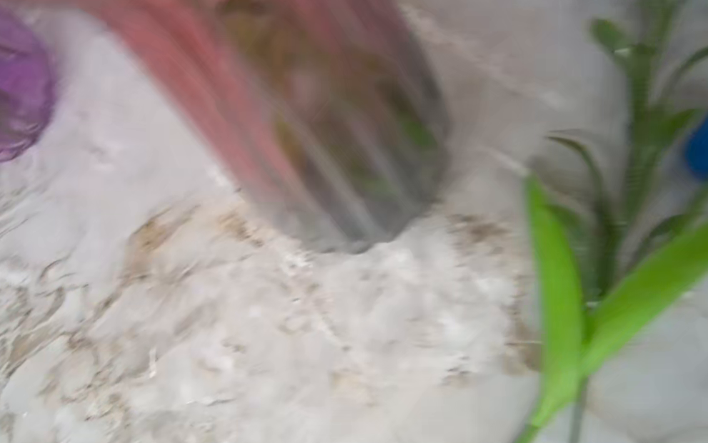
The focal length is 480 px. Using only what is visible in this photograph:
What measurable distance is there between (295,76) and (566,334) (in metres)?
0.16

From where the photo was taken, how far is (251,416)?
25.7 cm

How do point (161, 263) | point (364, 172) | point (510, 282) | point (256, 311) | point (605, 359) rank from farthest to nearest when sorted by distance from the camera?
point (161, 263) → point (256, 311) → point (510, 282) → point (605, 359) → point (364, 172)

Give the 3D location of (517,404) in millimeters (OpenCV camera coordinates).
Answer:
(75, 81, 228)

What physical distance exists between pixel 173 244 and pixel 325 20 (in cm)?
20.2

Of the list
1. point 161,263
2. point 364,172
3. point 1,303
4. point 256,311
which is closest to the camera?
point 364,172

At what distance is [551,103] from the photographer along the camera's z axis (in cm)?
25.6

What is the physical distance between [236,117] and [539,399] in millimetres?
180

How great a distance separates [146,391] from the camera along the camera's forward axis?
10.89 inches

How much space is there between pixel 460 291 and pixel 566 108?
96mm

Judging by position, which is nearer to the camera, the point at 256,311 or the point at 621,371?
the point at 621,371

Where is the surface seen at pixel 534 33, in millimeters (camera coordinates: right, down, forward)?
(89, -87, 266)

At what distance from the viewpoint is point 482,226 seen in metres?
0.25

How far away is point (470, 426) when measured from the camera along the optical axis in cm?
23.0

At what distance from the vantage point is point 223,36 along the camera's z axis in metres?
0.12

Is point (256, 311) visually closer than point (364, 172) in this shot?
No

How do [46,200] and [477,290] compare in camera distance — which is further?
[46,200]

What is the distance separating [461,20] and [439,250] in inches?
4.59

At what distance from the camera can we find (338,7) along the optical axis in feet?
0.45

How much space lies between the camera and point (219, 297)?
0.28 m

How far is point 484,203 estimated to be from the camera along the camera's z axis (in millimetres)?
253

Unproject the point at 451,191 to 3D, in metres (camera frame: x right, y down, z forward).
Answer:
(0.048, -0.013, 0.258)

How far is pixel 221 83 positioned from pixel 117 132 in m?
0.24
